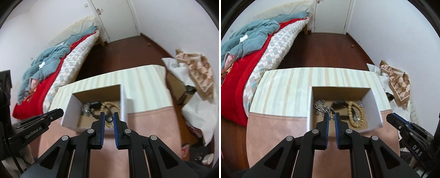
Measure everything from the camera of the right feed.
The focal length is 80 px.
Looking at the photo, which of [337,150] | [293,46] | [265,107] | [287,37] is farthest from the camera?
[293,46]

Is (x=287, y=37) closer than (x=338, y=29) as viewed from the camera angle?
Yes

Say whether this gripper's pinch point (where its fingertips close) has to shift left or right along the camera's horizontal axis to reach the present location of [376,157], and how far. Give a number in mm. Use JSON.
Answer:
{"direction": "right", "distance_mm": 32}

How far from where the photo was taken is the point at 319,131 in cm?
7.0

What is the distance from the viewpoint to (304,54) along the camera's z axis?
113.3 centimetres

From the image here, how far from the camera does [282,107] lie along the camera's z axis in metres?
0.238

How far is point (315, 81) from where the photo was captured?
311 mm

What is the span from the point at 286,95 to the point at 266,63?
0.242m

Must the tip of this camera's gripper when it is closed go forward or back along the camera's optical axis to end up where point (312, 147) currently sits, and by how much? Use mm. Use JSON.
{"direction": "back", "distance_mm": 76}

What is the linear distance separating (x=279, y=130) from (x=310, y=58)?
1.093 meters

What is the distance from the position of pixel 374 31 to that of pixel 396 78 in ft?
2.765

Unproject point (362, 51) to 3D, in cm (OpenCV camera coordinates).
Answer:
(58.8, -77.6, 137.1)

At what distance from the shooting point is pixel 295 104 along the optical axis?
251mm

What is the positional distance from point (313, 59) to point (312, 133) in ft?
3.823

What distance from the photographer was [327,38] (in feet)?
5.178

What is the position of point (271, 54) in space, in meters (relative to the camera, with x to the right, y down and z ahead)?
(-0.345, -0.222, 0.358)

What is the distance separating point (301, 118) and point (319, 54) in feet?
3.768

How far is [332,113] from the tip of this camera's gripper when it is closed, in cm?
11.4

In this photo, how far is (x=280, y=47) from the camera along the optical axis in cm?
42.0

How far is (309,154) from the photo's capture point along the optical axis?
1.72 inches

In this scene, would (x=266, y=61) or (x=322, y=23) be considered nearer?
(x=266, y=61)

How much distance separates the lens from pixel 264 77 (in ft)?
0.941

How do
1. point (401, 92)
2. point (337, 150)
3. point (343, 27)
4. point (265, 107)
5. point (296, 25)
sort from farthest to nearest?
point (343, 27) → point (296, 25) → point (401, 92) → point (265, 107) → point (337, 150)

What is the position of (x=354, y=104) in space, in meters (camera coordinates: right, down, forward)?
(0.079, 0.037, 0.268)

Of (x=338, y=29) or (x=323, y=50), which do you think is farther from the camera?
(x=338, y=29)

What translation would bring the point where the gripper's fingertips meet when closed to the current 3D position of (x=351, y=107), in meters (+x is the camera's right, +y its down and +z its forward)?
(0.058, 0.006, 0.106)

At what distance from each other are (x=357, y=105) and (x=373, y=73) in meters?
0.230
